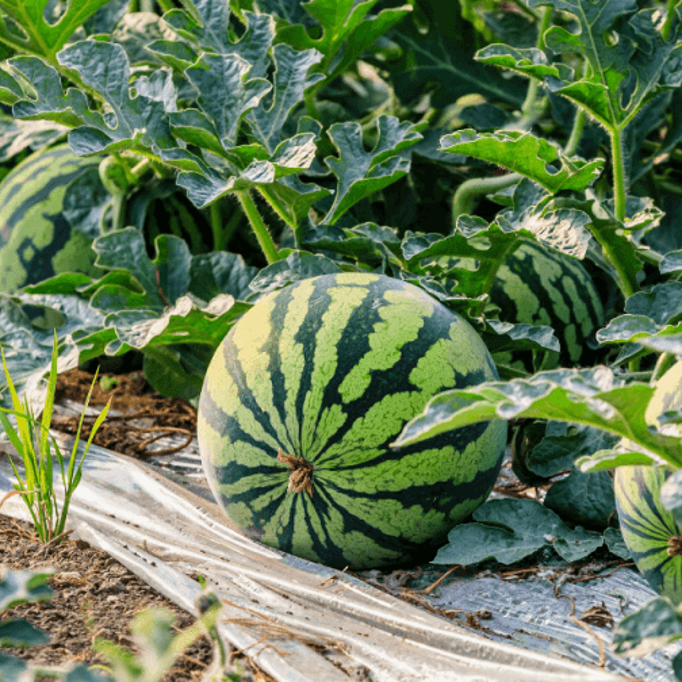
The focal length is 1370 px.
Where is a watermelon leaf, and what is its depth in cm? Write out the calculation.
Location: (551, 405)
Endpoints: (426, 405), (681, 443)
Span in the image = √((681 − 426)² + (443 − 405)²) = 258 px
Real span ≈ 16.8 cm
Distance = focal length × real span ÷ span in the image = 1370 × 16.8 ÷ 258 = 89.2 cm
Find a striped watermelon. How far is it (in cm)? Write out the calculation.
Location: (344, 421)
Endpoints: (282, 291), (412, 559)
Span in the image = √((412 − 282)² + (559 − 291)²) = 298 px
Real span ≈ 24.7 cm
Distance = focal length × real span ÷ span in the image = 1370 × 24.7 ÷ 298 = 113.6 cm
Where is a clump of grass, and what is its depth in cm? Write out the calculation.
Location: (43, 453)
Endpoints: (52, 345), (52, 540)
Span in the image = 540 − 345 = 195 px
Real span ≈ 17.4 cm
Distance = focal length × real span ÷ span in the image = 1370 × 17.4 ÷ 195 = 122.2 cm
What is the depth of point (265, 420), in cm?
113.0
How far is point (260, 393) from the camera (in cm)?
113.7
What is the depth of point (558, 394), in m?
0.886
